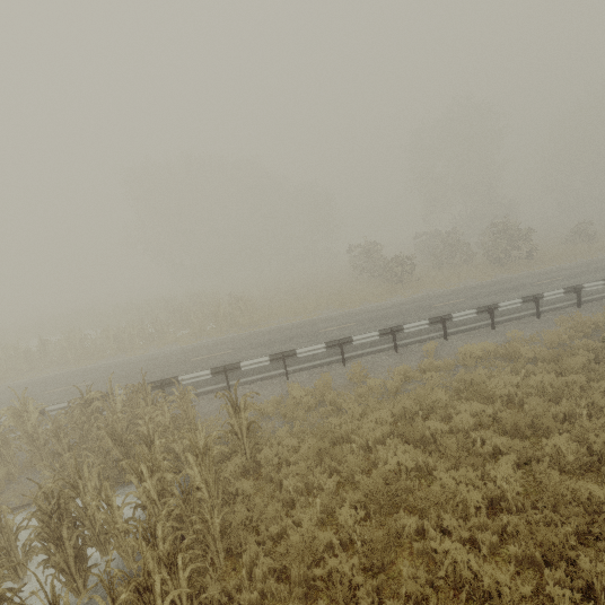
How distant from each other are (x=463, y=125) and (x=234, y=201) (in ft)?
101

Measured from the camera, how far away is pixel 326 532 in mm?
5579

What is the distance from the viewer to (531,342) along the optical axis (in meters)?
11.9

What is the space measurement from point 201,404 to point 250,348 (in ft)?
15.4

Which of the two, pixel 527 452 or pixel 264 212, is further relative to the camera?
pixel 264 212

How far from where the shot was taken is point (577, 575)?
14.5ft

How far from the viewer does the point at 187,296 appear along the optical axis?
3270cm

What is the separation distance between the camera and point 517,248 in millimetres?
25824

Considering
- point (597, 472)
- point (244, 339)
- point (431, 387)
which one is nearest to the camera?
point (597, 472)

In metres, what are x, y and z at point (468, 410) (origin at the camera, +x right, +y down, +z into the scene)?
(3.82, 2.47, 8.22)

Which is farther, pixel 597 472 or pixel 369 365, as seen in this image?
pixel 369 365

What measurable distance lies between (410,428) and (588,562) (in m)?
3.46

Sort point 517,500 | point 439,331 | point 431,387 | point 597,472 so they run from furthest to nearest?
1. point 439,331
2. point 431,387
3. point 597,472
4. point 517,500

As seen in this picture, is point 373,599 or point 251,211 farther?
point 251,211

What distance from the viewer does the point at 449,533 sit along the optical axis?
18.2 ft

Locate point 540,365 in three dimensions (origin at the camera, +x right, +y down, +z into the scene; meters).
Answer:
(6.49, 1.71, 9.77)

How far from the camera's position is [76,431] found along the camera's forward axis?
29.2 feet
